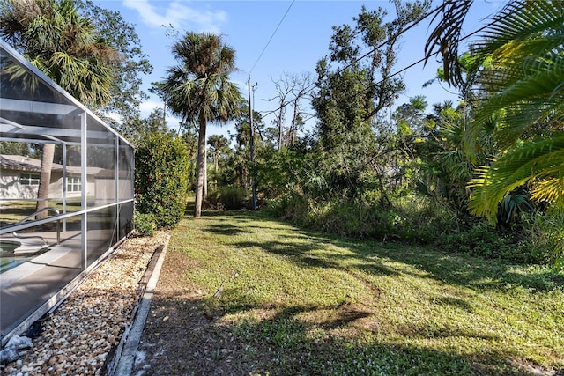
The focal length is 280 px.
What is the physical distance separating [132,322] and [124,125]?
17.4 m

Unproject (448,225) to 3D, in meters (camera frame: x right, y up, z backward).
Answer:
(4.13, -0.94, -6.91)

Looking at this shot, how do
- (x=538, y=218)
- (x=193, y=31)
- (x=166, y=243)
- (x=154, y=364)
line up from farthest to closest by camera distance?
(x=193, y=31), (x=166, y=243), (x=538, y=218), (x=154, y=364)

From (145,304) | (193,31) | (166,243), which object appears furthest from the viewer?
(193,31)

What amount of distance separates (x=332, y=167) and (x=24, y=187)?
31.7 feet

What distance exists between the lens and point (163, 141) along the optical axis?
794 cm

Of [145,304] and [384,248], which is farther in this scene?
[384,248]

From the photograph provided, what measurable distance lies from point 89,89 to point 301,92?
1321 cm

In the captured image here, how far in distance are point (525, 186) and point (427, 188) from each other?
2008 millimetres

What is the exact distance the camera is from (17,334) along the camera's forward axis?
2.55m

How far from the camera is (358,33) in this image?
15680mm

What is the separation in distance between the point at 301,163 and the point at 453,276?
833 cm

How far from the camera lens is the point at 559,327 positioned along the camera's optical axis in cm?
292

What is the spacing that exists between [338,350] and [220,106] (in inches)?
404

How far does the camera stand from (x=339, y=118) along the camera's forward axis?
39.1 feet

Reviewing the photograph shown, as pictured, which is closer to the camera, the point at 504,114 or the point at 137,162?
the point at 504,114

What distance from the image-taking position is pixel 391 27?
52.0 feet

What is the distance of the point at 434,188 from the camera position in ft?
24.7

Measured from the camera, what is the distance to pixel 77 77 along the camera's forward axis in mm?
8078

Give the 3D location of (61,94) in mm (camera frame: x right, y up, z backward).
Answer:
(-2616, 1107, -3314)

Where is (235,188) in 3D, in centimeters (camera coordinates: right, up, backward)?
(-282, 0, -1705)

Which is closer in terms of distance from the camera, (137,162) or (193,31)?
(137,162)

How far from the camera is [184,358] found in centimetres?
240
